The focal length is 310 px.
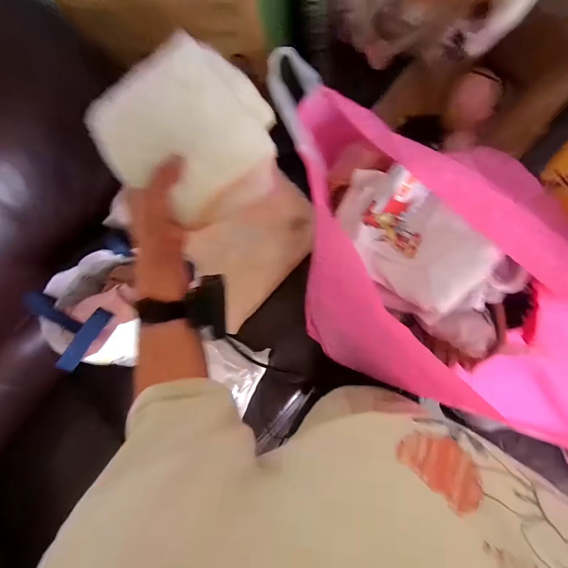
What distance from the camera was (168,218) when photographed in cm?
33.7

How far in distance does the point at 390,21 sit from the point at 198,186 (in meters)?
0.553

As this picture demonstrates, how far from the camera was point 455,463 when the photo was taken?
0.625 ft

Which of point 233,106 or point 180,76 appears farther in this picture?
point 233,106

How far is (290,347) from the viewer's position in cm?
72.5

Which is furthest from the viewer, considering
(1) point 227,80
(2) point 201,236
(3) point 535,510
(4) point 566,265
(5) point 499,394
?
(2) point 201,236

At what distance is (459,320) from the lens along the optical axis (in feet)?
1.302

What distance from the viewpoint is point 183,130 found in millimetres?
333

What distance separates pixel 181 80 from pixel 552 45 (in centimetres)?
86.7

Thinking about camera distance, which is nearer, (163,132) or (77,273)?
(163,132)

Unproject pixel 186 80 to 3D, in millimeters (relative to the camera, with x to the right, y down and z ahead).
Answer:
(-106, -220, 331)

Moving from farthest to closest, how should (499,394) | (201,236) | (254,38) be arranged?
(201,236)
(254,38)
(499,394)

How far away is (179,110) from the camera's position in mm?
328

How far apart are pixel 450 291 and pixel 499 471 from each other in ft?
0.807

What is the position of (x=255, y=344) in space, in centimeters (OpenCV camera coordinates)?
(-6.6, 14.2, 71.2)

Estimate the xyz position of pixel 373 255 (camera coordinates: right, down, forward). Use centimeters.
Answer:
(11.8, -3.7, 40.5)

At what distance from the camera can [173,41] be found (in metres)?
0.325

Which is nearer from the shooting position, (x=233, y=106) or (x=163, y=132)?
(x=163, y=132)

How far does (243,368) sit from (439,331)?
1.446 ft

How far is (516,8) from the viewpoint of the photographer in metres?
0.600

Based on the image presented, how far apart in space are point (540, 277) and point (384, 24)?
0.580m

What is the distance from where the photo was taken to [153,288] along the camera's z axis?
343 millimetres

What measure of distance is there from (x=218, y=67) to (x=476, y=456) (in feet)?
1.451
